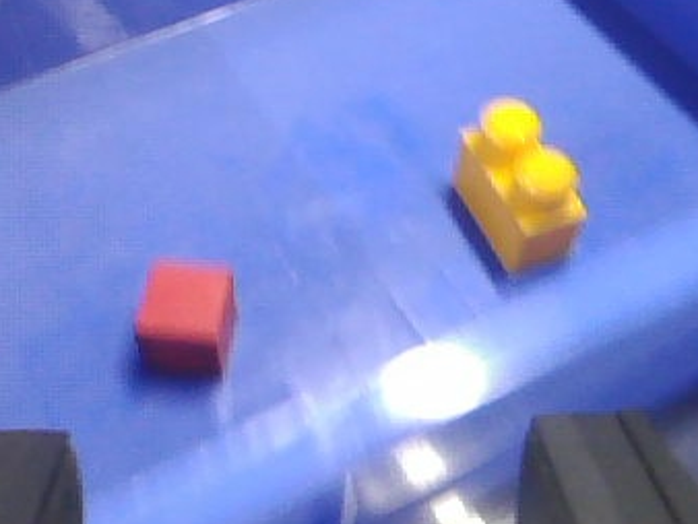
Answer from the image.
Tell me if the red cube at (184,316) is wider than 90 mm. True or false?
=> false
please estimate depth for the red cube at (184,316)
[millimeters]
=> 407 mm
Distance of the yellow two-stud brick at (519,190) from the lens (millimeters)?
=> 434 mm
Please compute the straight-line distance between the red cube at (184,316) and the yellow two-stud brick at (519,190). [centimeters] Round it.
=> 15 cm
